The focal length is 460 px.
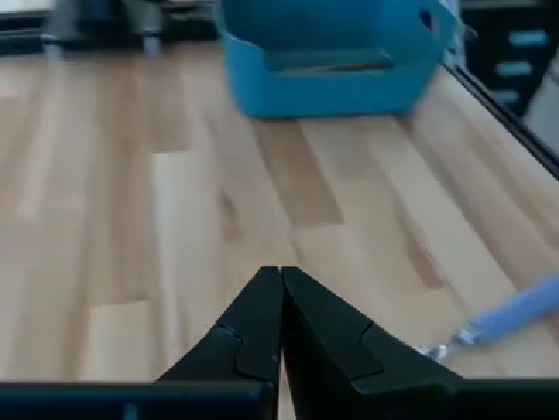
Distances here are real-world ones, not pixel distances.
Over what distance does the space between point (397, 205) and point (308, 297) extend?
0.275 metres

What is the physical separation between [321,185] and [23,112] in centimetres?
28.4

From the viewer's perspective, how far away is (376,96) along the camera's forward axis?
41.0cm

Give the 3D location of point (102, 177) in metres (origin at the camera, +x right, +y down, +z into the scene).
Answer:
(-0.140, -0.026, 0.351)

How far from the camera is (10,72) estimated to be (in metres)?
0.455

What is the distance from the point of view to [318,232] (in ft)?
1.065

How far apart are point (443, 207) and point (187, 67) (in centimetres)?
29.7

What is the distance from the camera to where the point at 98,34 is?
479 mm

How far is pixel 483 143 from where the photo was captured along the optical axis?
412mm

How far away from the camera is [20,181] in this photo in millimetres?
341

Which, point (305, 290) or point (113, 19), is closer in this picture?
point (305, 290)

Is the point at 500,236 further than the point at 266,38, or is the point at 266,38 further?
the point at 266,38

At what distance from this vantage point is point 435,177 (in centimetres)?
37.6

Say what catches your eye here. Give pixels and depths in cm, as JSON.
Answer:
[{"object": "lavender spoon", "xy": [499, 321], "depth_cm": 27.6}]

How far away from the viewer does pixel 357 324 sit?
75 millimetres

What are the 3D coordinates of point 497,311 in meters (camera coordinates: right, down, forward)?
(0.128, 0.060, 0.280)

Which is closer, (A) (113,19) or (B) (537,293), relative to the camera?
(B) (537,293)

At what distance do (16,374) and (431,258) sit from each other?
0.860 feet
